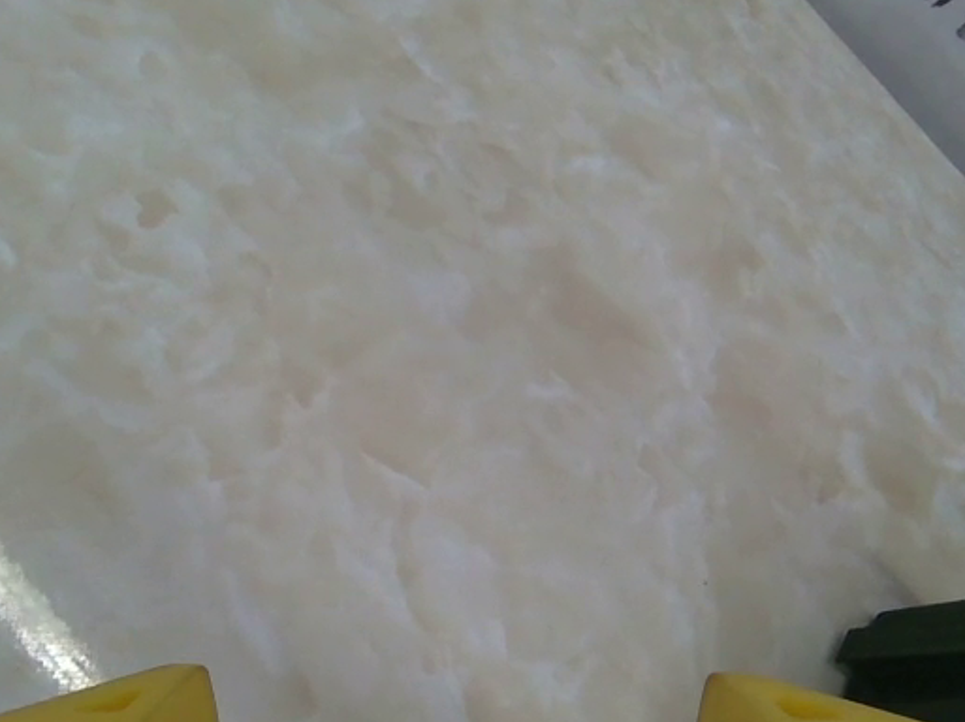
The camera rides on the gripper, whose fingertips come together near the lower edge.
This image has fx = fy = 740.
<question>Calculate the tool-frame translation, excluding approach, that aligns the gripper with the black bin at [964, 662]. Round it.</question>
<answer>15 cm to the right and 8 cm down</answer>
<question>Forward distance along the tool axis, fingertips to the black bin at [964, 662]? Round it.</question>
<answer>9 cm</answer>
